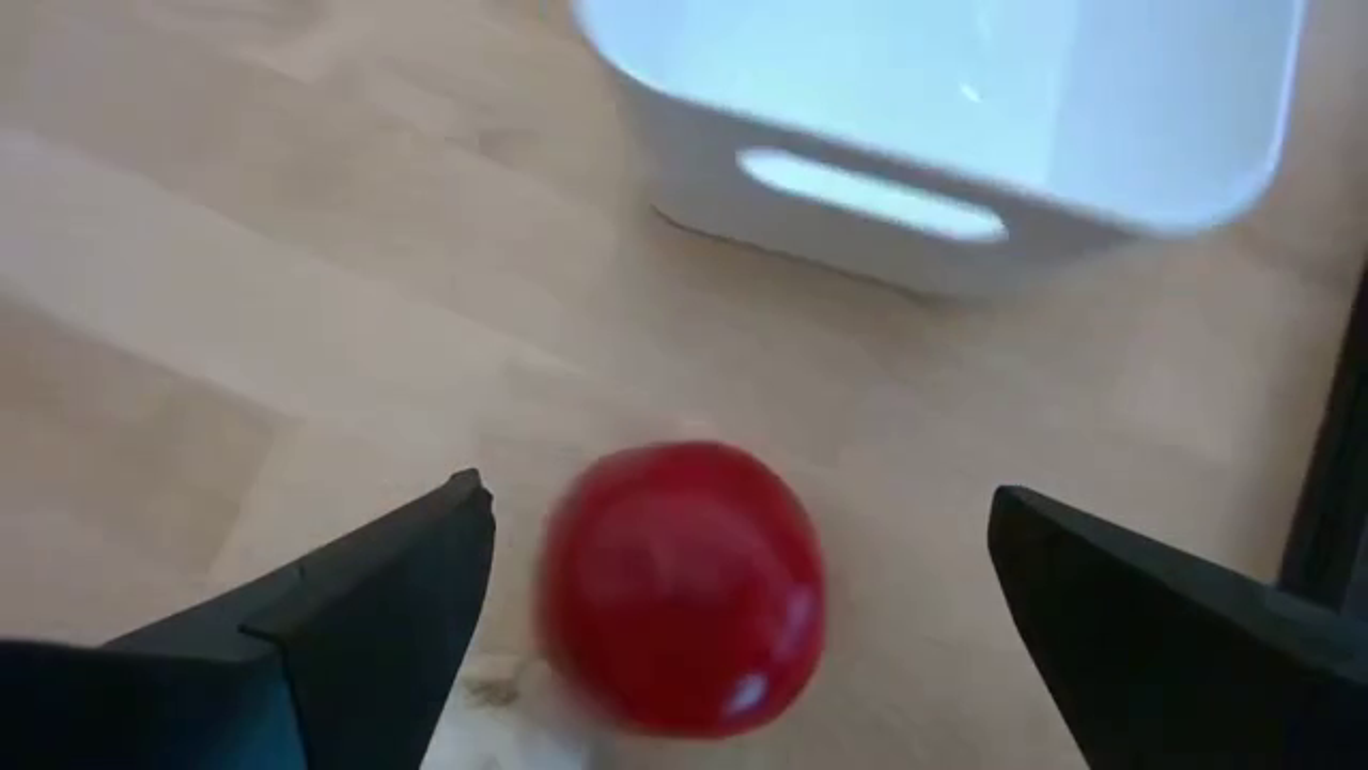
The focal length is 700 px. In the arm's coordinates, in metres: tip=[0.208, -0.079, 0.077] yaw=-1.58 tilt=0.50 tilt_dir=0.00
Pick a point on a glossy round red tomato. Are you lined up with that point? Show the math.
Glossy round red tomato: at (680, 595)
Spot straight below the gripper: (740, 504)
Offset right in the picture: about -0.012 m
Offset up in the picture: about -0.019 m
Picture right, in the arm's axes = (cos(yaw), sin(yaw)) = (cos(-1.58), sin(-1.58)) = (-0.009, -1.000)
Picture up, in the arm's axes = (-sin(yaw), cos(yaw)) = (1.000, -0.009)
Move = offset right * picture right + offset up * picture up = -0.012 * (-0.009, -1.000) + (-0.019) * (1.000, -0.009) = (-0.019, 0.012) m
Target = tip + move = (0.208, -0.079) + (-0.019, 0.012) = (0.189, -0.067) m
Distance to move = sqrt((-0.019)^2 + 0.012^2) = 0.022 m
Lined up (within 0.02 m)? 0.022 >= 0.02, so no
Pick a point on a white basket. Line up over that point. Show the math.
White basket: at (877, 118)
Spot straight below the gripper: (740, 504)
Offset right in the picture: about 0.047 m
Offset up in the picture: about 0.116 m
Picture right, in the arm's axes = (cos(yaw), sin(yaw)) = (cos(-1.58), sin(-1.58)) = (-0.009, -1.000)
Picture up, in the arm's axes = (-sin(yaw), cos(yaw)) = (1.000, -0.009)
Move = offset right * picture right + offset up * picture up = 0.047 * (-0.009, -1.000) + 0.116 * (1.000, -0.009) = (0.116, -0.048) m
Target = tip + move = (0.208, -0.079) + (0.116, -0.048) = (0.324, -0.127) m
Distance to move = sqrt(0.116^2 + (-0.048)^2) = 0.126 m
Already lined up (within 0.02 m)? 0.126 >= 0.02, so no
